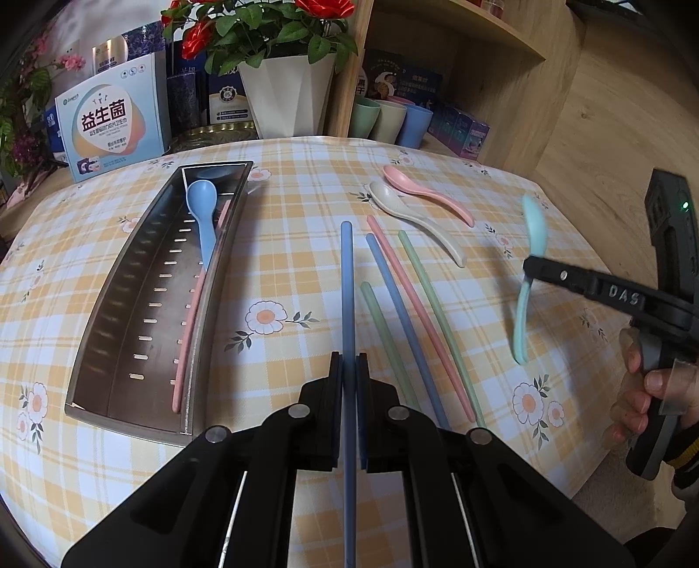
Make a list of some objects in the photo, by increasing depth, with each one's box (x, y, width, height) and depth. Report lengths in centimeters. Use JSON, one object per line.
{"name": "gray cutlery tray", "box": [65, 162, 188, 284], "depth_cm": 13.7}
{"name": "pink chopstick", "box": [172, 200, 59, 214], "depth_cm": 14.1}
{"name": "green chopstick", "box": [360, 281, 61, 130], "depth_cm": 18.7}
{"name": "pink chopstick", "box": [367, 215, 109, 208], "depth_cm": 20.0}
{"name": "green chopstick", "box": [398, 230, 89, 198], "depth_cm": 20.7}
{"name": "blue spoon", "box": [186, 180, 32, 90], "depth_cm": 25.4}
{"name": "beige spoon", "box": [370, 182, 95, 86], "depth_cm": 30.5}
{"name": "white flower pot", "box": [239, 54, 97, 85], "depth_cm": 34.3}
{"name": "pink spoon", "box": [383, 166, 92, 61], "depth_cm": 34.8}
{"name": "beige cup", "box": [369, 100, 37, 44], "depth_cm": 45.6}
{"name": "blue cup", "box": [395, 104, 38, 45], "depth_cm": 47.9}

